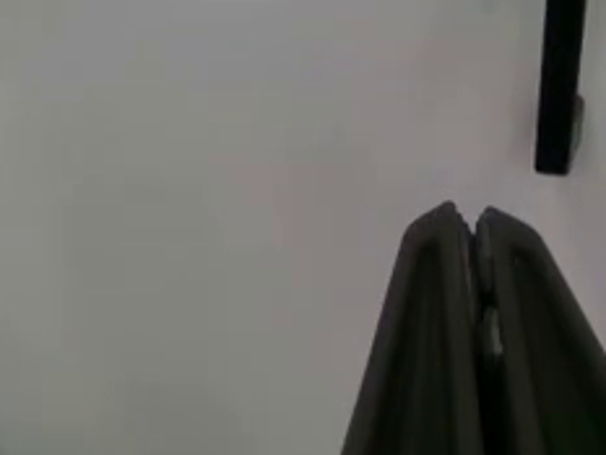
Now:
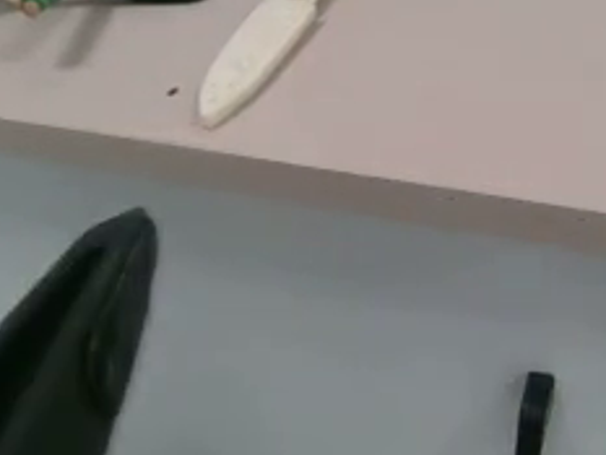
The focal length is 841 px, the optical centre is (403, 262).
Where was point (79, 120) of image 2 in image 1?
out of view
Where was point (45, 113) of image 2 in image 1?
out of view
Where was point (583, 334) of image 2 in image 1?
out of view
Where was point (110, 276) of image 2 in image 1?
on the gripper
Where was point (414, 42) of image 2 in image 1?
out of view
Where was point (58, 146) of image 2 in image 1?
out of view
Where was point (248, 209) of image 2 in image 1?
out of view
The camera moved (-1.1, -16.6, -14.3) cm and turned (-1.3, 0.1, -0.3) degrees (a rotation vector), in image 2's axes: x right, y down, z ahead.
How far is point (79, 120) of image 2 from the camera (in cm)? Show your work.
Same point in image 1: out of view, so can't triangulate
Depth ≈ 32.5 cm
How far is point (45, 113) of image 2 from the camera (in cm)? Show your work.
Same point in image 1: out of view, so can't triangulate
Depth ≈ 33.0 cm
